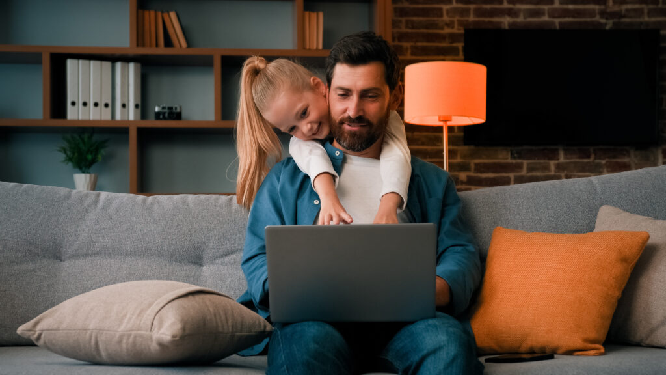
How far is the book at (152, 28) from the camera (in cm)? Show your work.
Opposite edges: (152, 10), (152, 47)
Real size ≈ 20.0 cm
Size in the image = 47 - 10 = 37 px
Focal length ≈ 580 px
Distance from the camera = focal length * real size / size in the image = 580 * 20.0 / 37 = 313.5 cm
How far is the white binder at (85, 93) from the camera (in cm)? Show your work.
Opposite edges: (84, 59), (84, 119)
Real size ≈ 31.8 cm
Size in the image = 119 - 59 = 60 px
Distance from the camera = focal length * real size / size in the image = 580 * 31.8 / 60 = 307.4 cm
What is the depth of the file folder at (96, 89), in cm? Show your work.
Opposite edges: (95, 60), (95, 119)
Real size ≈ 31.5 cm
Size in the image = 119 - 60 = 59 px
Distance from the camera = focal length * real size / size in the image = 580 * 31.5 / 59 = 309.7 cm
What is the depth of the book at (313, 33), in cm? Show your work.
Opposite edges: (313, 12), (313, 49)
Real size ≈ 20.8 cm
Size in the image = 49 - 12 = 37 px
Distance from the camera = focal length * real size / size in the image = 580 * 20.8 / 37 = 326.1 cm
